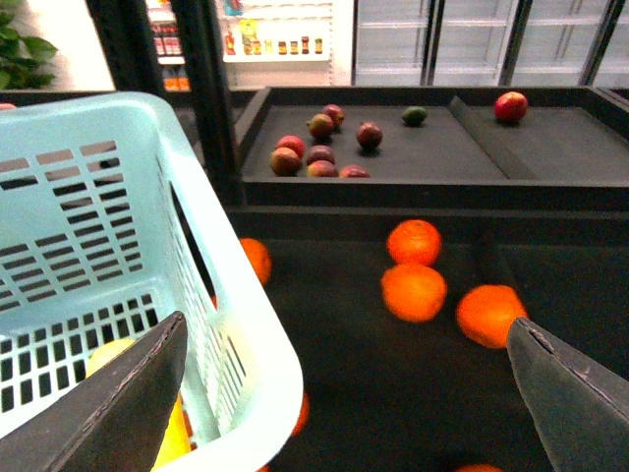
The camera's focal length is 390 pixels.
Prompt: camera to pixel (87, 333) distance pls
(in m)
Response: Approximately 0.367 metres

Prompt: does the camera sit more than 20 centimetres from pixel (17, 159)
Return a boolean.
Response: True

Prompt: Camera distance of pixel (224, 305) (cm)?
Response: Approximately 19.6 centimetres

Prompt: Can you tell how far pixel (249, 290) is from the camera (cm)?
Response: Approximately 19.0 centimetres

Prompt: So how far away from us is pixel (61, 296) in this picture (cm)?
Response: Approximately 36.4 centimetres

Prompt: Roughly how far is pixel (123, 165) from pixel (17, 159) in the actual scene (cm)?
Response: Approximately 7.0 centimetres

